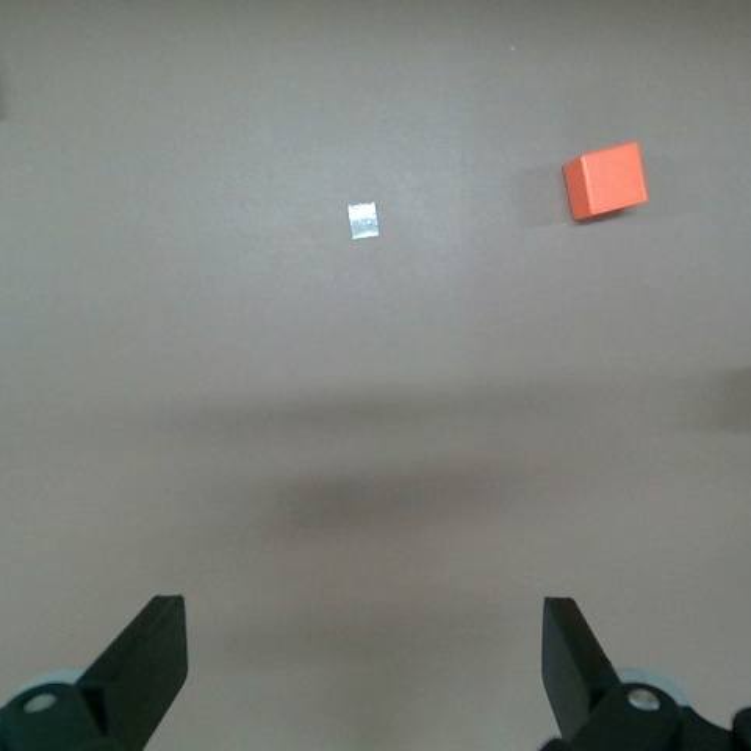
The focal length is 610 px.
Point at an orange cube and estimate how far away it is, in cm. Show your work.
Pixel: (606, 180)
Endpoints: (568, 190), (642, 172)
Size in the image = sqrt((642 - 568)^2 + (190 - 172)^2) = 76 px
Real size: about 6.2 cm
Depth = focal length * real size / size in the image = 610 * 6.2 / 76 = 49.8 cm
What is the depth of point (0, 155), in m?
0.520
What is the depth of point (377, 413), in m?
0.571
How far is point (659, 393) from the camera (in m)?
0.581
